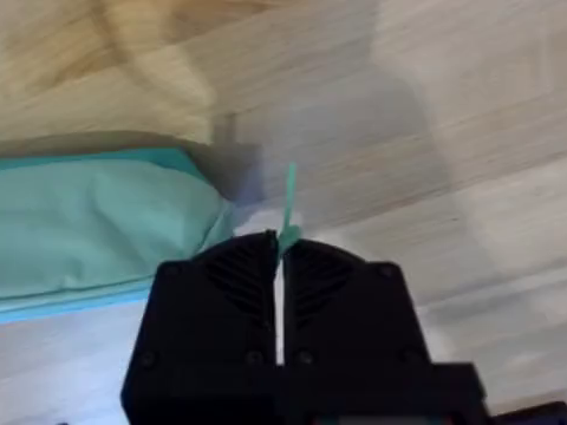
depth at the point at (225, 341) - 11cm.
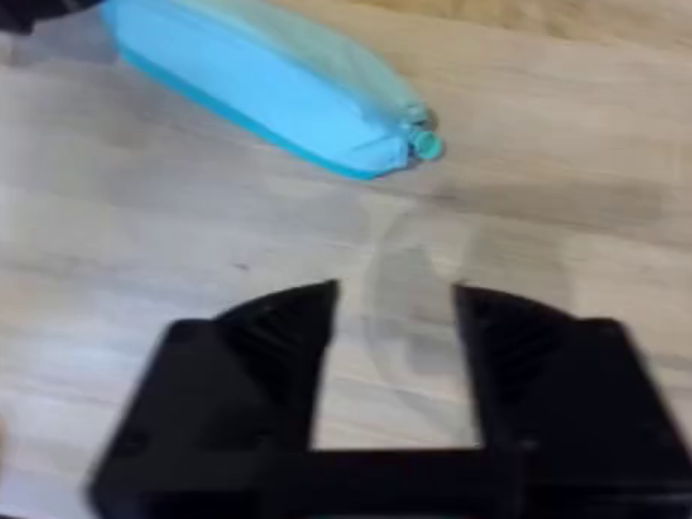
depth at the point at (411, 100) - 37cm.
